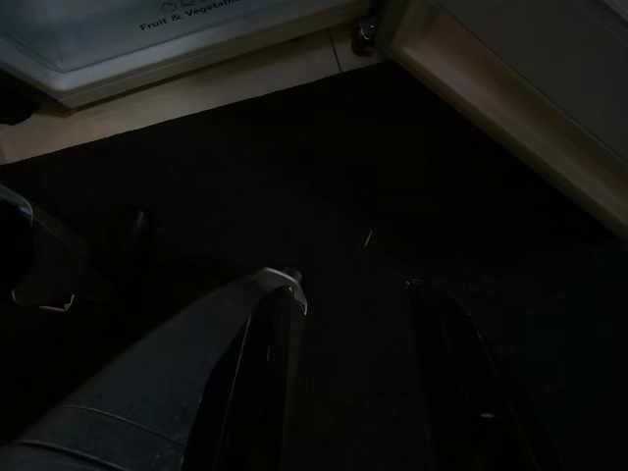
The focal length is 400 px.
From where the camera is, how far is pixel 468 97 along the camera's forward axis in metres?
0.530

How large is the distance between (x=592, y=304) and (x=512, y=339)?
12.7 cm

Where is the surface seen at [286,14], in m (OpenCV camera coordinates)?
(-0.039, -0.295, 0.537)

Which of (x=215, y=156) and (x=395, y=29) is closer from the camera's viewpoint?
(x=395, y=29)

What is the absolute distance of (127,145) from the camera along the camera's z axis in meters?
0.602

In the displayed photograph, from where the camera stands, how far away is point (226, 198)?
611 mm

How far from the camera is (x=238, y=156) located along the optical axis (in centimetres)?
61.2

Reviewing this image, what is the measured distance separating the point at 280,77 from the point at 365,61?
13.3 centimetres

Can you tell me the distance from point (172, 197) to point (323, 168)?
0.235 m

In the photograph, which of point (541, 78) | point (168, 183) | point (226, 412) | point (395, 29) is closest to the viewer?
point (226, 412)

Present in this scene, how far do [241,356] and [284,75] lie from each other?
60.1cm

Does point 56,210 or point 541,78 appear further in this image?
point 56,210

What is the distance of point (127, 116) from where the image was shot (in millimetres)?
611

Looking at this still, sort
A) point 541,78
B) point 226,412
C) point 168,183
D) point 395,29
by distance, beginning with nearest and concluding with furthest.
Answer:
point 226,412
point 541,78
point 395,29
point 168,183

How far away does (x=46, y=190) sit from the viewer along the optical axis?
592mm

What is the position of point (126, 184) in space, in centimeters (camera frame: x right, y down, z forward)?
(-28.5, -7.1, 60.0)

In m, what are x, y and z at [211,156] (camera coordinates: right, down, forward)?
(-0.159, -0.116, 0.611)

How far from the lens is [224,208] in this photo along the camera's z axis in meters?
0.610

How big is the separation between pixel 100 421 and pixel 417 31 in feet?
1.716

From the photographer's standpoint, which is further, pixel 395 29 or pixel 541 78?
pixel 395 29

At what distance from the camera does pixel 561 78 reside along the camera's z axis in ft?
0.973

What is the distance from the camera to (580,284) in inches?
23.09

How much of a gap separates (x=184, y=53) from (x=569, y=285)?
2.106 ft
